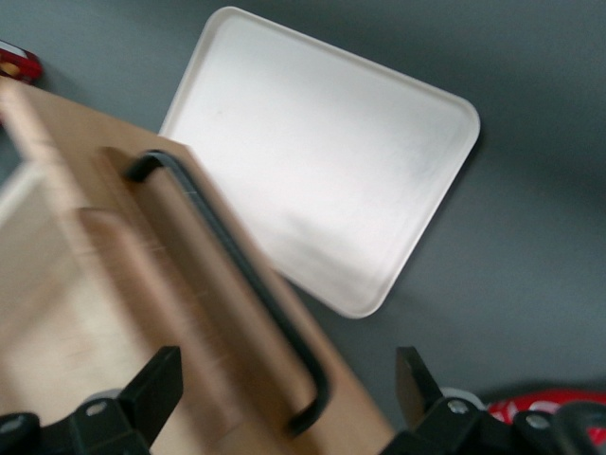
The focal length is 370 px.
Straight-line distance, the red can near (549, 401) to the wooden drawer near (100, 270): 15.8 inches.
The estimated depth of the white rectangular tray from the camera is 17.1 inches.
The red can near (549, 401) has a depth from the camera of 13.6 inches.
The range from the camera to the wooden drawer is 6.3 inches.
